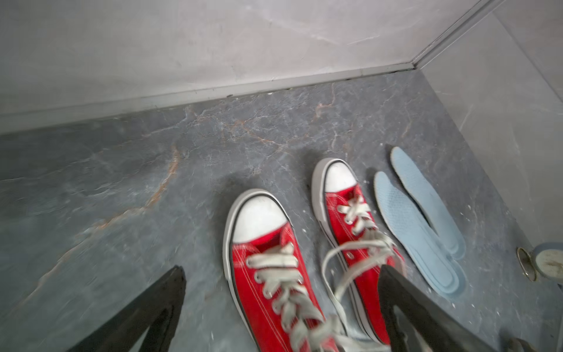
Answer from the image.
The distance from the gripper fingertips to the shoe at (366, 250) is what in centimetres?
19.7 centimetres

Suppose you drive the end effector forward by 8 centimetres. Would you still come up short of the insole at (442, 273)? Reply YES or NO.
YES

Looking at the image, is the insole at (442, 273) situated on the gripper's left or right?
Right

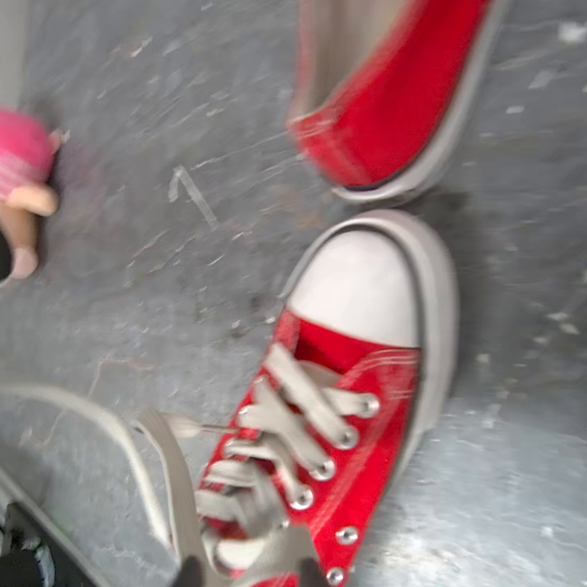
The distance from the gripper fingertips to the shoe at (391, 53) is what in centimetres?
16.9 centimetres

Suppose you drive the end effector forward by 4 centimetres. Would you still come up short of the red sneaker at (344, 401)? Reply YES or NO.
YES

Looking at the image, is the red sneaker at (344, 401) situated on the gripper's left or right?
Right

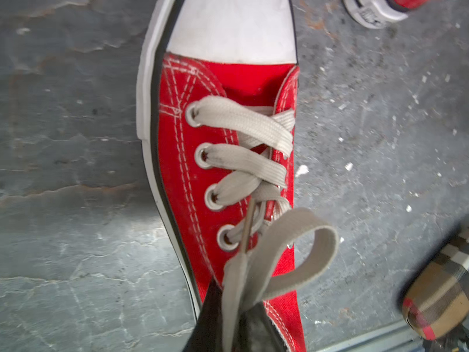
The distance from the gripper fingertips to the plaid case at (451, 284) is what in centimetres?
30.3 centimetres

Suppose you drive the end effector forward by 5 centimetres. Would you still come up short of the red canvas shoe? Reply YES or NO.
NO

